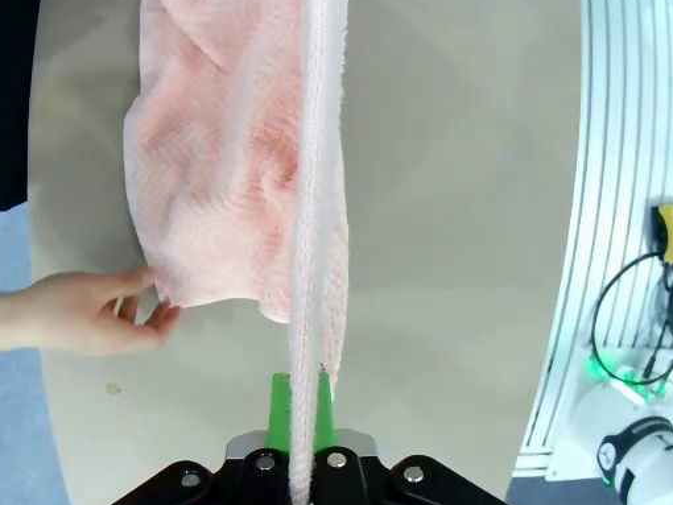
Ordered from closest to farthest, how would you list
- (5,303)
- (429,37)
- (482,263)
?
(5,303)
(429,37)
(482,263)

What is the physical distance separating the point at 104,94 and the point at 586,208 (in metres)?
0.62

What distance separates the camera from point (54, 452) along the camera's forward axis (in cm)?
155.1

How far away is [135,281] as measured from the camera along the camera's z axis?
0.40 metres

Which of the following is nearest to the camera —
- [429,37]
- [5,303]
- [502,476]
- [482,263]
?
[5,303]

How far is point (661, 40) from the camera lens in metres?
0.56

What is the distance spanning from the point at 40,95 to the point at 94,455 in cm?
45.3

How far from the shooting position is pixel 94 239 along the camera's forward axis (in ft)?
1.55

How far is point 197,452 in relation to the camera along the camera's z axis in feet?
1.72

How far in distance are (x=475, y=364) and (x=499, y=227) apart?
15.1 cm

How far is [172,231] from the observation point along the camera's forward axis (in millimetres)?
426

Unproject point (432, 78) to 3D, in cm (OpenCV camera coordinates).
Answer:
(9.5, -17.1, 44.4)

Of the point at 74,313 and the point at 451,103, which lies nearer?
the point at 74,313

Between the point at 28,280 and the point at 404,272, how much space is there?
145.4 centimetres

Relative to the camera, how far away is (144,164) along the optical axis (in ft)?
1.41

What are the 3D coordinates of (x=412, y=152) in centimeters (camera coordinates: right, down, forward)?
(7.5, -9.8, 45.8)

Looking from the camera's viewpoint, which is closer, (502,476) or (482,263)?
(482,263)

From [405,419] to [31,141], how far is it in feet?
1.74

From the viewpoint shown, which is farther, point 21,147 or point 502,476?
point 502,476

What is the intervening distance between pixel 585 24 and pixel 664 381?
21.22 inches

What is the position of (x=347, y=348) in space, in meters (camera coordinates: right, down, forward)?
(0.012, 0.101, 0.497)

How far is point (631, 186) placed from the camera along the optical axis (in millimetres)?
603

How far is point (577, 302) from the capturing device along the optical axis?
0.64 metres
